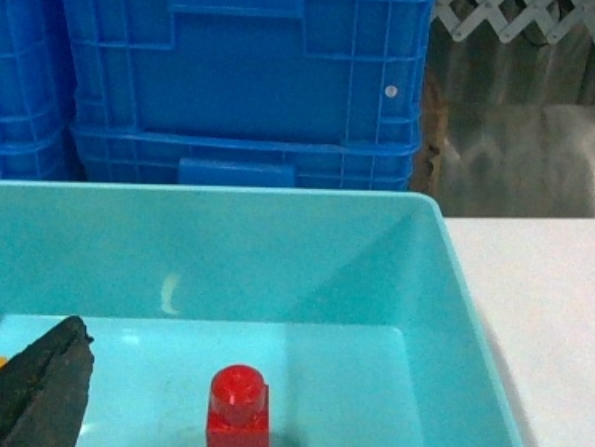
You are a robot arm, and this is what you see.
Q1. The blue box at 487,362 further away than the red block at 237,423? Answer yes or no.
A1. no

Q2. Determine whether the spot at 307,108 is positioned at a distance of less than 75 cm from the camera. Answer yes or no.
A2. yes

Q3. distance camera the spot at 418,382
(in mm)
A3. 374

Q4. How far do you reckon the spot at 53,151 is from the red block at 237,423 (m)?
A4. 0.354

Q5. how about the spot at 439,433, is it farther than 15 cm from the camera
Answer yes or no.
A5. yes

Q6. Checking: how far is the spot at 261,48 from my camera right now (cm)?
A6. 52.2

